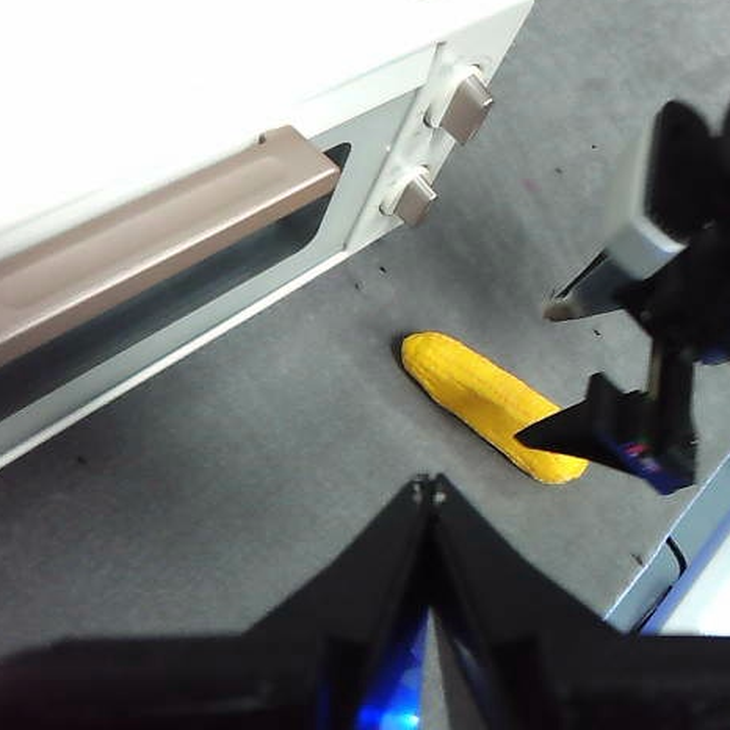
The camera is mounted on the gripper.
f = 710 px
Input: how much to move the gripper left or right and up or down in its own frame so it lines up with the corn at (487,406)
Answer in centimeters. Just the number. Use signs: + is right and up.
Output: [+3, -11]
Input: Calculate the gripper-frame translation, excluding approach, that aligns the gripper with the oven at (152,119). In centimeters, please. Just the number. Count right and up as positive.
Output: [-9, +6]
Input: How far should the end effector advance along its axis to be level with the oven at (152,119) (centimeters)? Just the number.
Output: 13
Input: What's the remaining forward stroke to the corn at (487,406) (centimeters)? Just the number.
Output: 29
